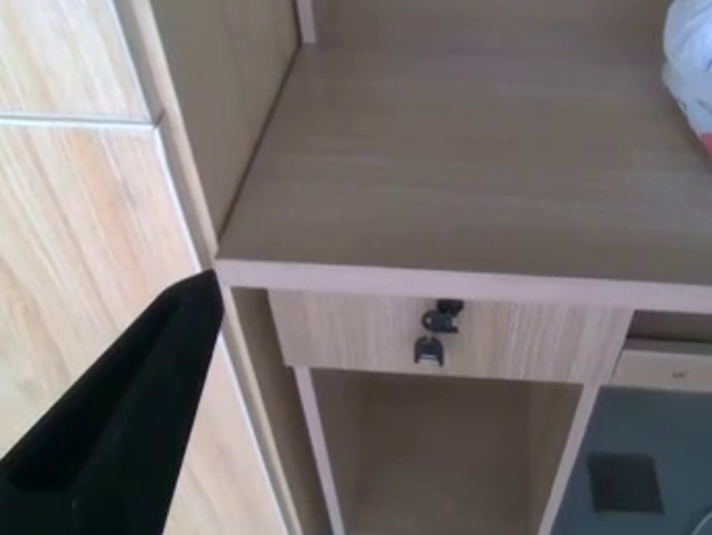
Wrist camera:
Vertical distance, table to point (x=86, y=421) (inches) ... 11
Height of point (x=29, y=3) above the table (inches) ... 7
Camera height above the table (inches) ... 14
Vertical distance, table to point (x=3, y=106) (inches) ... 5
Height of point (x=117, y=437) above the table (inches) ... 11
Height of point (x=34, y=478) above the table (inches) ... 11
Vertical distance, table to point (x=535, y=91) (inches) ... 0
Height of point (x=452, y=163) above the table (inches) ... 0
